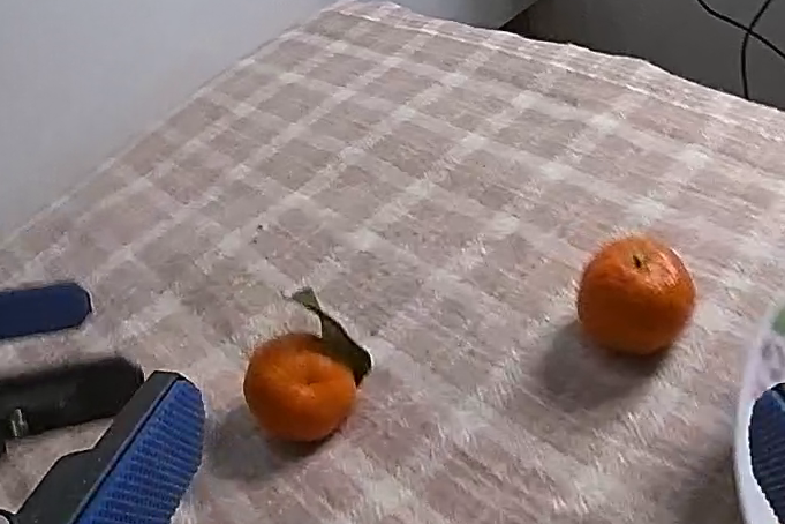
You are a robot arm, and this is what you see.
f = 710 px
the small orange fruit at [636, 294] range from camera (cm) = 22
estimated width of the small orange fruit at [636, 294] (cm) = 4
